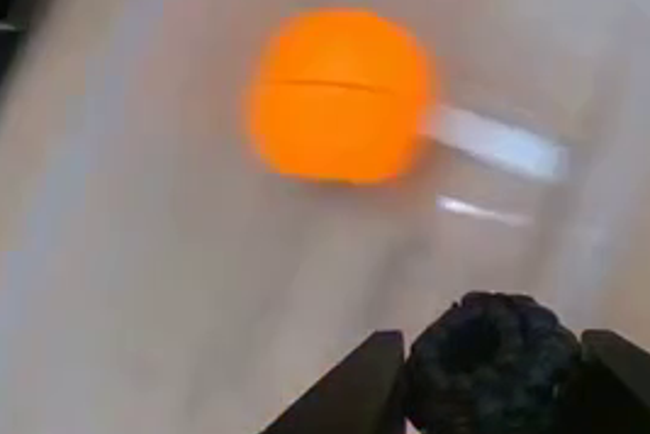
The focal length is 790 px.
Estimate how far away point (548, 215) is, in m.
0.249
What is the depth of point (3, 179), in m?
0.278
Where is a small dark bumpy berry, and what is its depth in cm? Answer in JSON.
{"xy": [492, 366], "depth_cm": 10.0}
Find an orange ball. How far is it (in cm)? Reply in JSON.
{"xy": [342, 96], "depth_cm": 21.1}
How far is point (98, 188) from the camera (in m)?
0.273
